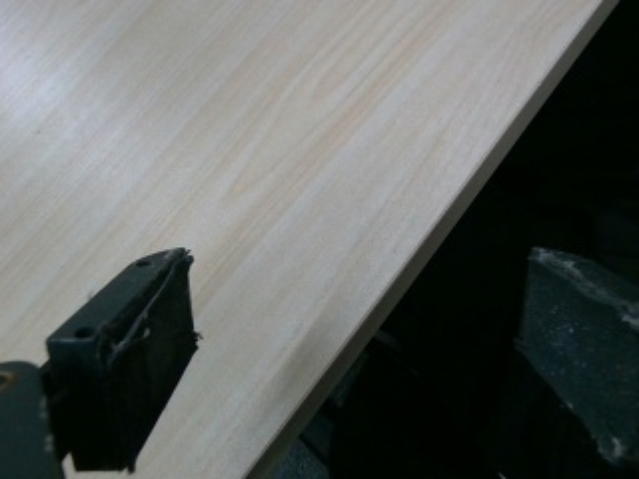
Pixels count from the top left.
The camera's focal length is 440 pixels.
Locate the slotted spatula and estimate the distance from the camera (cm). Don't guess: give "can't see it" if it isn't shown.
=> can't see it
Say whether the point at (514, 18) sits closer to the lens than the bench at pixel (198, 128) does. Don't guess: give "can't see it" if it isn't shown.
=> Yes.
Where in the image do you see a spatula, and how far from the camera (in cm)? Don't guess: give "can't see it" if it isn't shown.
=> can't see it
